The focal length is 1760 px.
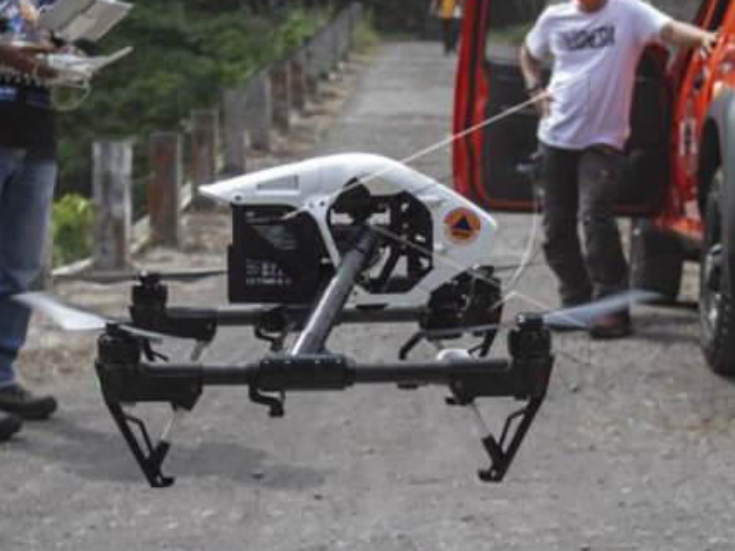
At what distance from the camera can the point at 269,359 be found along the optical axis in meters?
2.43

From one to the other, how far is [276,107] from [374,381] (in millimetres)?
17954

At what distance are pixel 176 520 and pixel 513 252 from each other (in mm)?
6700

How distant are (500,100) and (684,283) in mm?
2787

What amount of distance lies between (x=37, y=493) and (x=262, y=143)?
41.0 feet

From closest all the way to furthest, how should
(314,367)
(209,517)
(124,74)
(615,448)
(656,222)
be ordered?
(314,367), (209,517), (615,448), (656,222), (124,74)

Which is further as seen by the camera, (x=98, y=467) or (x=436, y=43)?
(x=436, y=43)

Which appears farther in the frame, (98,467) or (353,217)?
(98,467)

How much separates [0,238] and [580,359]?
290cm

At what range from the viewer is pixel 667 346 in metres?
8.48

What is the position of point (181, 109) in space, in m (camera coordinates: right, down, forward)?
(-3.08, -2.76, 29.28)

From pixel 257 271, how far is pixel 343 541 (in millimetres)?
2388

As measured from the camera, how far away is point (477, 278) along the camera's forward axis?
2.89 metres

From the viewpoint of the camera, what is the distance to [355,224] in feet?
9.30

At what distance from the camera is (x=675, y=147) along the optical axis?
8.95 metres

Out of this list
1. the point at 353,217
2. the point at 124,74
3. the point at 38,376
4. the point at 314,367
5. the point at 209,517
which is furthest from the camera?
the point at 124,74

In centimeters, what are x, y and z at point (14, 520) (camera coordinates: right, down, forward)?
(-106, 74, 539)

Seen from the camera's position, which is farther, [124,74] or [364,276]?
[124,74]

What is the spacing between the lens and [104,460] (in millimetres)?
6153

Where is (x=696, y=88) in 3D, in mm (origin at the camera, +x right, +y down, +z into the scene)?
(1594, -905, 8468)

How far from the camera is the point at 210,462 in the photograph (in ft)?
19.9

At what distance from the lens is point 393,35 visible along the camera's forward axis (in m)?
44.4

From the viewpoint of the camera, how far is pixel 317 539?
5115 mm
